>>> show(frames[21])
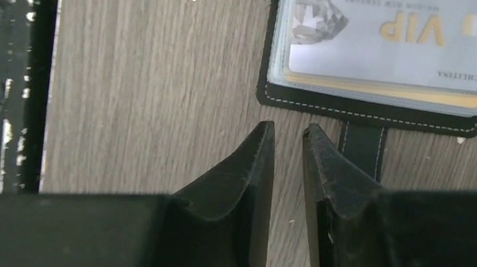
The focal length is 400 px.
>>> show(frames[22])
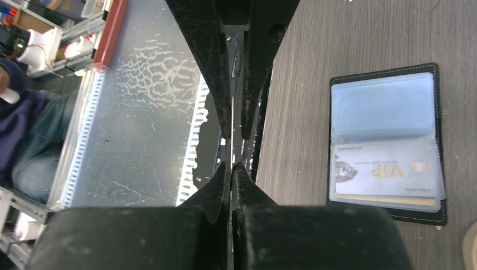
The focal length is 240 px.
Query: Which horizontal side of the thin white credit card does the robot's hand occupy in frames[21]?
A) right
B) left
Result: B
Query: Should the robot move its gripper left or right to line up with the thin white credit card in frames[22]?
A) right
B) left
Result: A
